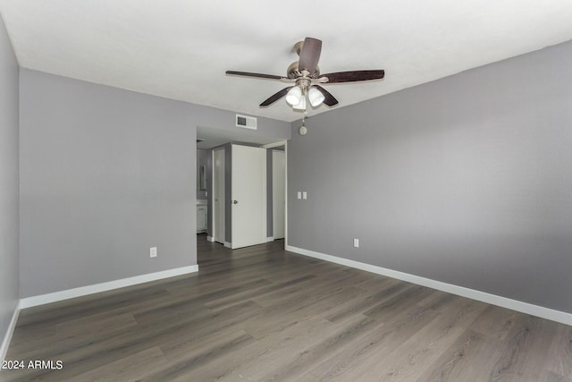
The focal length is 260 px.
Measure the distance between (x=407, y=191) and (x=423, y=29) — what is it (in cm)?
186

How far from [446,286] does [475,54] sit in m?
2.44

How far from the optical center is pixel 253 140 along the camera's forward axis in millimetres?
5020

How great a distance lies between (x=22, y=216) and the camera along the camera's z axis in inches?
102

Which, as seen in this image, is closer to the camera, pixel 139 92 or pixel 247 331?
pixel 247 331

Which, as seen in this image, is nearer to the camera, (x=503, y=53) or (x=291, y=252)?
(x=503, y=53)

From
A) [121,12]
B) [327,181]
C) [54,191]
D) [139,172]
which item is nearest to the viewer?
[121,12]

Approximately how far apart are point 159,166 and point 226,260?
6.04ft

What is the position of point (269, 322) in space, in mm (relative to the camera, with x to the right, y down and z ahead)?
(-148, 1174, 2312)

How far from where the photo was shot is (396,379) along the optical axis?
1.63 meters

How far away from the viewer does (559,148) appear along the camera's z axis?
228 centimetres

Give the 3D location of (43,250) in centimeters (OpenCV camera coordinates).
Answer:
(-252, 62, 269)

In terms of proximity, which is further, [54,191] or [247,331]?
[54,191]

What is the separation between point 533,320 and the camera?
7.58 ft

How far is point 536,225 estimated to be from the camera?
7.88 feet

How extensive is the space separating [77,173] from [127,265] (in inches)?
47.7

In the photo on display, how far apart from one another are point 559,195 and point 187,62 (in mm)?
3640

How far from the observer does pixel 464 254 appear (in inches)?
111

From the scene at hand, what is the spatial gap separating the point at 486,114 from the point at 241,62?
2.55m

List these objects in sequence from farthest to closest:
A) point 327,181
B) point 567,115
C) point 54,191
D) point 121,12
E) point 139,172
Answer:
point 327,181
point 139,172
point 54,191
point 567,115
point 121,12

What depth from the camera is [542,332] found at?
212 cm

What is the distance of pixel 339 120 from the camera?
13.4 ft

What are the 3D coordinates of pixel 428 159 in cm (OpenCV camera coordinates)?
(171, -37, 310)
